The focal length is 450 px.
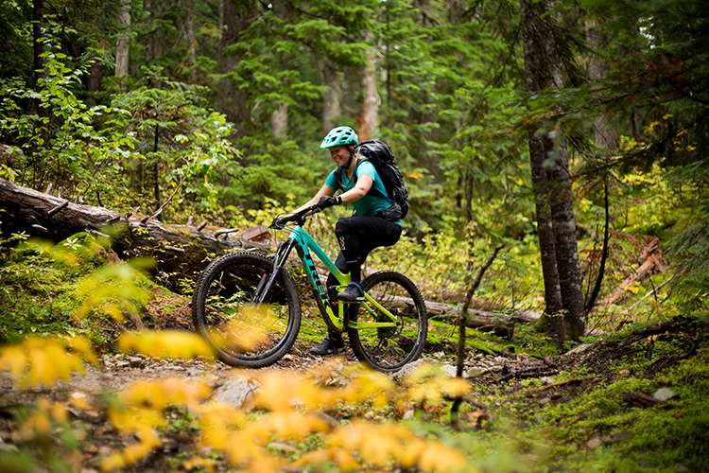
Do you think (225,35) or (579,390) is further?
(225,35)

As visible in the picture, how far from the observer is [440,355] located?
5.62 meters

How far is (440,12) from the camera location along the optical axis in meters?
24.2

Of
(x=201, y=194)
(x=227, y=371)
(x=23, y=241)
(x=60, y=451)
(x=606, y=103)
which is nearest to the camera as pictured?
(x=60, y=451)

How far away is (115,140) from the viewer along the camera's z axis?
6855 mm

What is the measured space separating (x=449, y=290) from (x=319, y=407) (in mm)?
5732

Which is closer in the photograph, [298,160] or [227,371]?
[227,371]

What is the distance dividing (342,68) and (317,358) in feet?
35.1

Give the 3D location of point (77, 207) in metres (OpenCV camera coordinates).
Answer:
(-3.01, -0.31, 4.94)

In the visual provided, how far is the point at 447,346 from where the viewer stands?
595 centimetres

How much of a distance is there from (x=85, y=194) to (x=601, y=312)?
331 inches

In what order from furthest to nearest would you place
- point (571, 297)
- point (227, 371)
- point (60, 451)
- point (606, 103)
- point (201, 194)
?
point (201, 194) → point (571, 297) → point (227, 371) → point (606, 103) → point (60, 451)

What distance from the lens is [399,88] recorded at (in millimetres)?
16031

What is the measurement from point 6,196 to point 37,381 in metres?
2.73

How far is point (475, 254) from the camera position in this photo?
12281 millimetres

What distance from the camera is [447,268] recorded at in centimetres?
1012

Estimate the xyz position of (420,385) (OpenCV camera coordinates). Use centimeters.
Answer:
(55, 126, 383)

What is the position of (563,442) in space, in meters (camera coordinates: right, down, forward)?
(1.35, 1.32, 2.92)

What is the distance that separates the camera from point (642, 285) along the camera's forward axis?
34.7ft

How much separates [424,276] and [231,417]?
7.20m

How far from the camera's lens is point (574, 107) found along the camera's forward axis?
10.1 ft

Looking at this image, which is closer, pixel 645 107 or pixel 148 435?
pixel 148 435

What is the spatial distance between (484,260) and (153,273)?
8.23 meters
